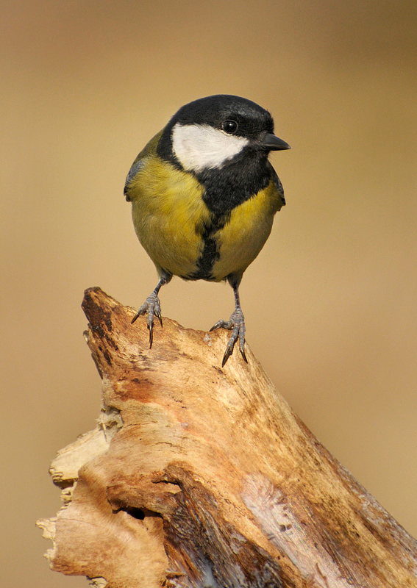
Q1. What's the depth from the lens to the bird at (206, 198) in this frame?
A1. around 9.7 in

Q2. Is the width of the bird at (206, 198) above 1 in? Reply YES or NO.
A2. YES

